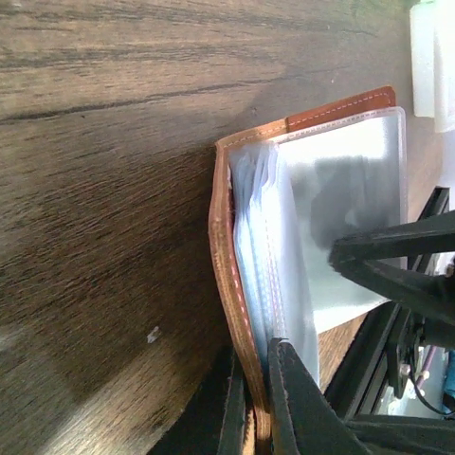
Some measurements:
To center the gripper's aim on the card holder at (x=231, y=246), which vertical direction in the camera picture?

up

